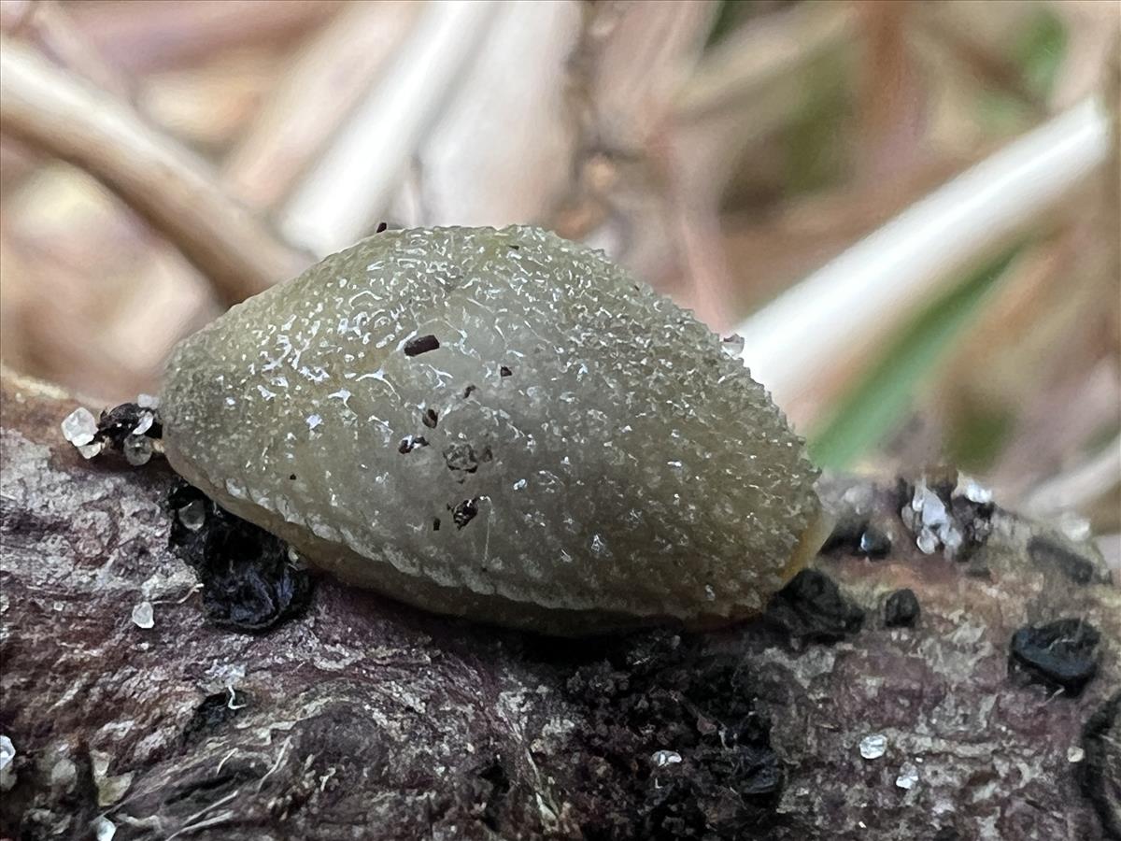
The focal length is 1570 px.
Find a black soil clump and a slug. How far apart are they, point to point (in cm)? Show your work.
Black soil clump: at (235, 564), depth ≈ 3.0 cm
Slug: at (499, 437), depth ≈ 3.0 cm
Difference in the image plane ≈ 0.6 cm
Depth difference = 3.0 - 3.0 = 0.0 cm
Straight-line distance = sqrt(difference in the image plane^2 + depth difference^2) = sqrt(0.6^2 + 0.0^2) = 0.6 cm
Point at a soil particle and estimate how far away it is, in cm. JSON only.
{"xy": [1057, 652], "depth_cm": 3.1}
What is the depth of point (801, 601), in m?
0.031
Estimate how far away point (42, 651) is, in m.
0.028
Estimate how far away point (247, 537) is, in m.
0.030
